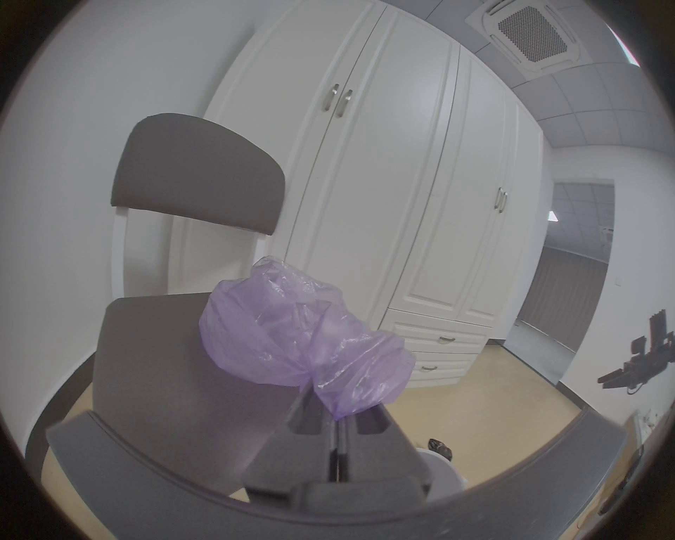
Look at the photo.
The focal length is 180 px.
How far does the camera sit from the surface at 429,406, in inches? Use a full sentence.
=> Measured from the camera, the surface at 429,406 is 29.0 in away.
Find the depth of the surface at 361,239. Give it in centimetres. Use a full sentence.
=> The surface at 361,239 is at a depth of 57.6 cm.
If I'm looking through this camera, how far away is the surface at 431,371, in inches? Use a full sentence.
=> From the viewpoint of this photo, the surface at 431,371 is 32.7 in away.
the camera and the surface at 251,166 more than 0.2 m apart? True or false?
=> True.
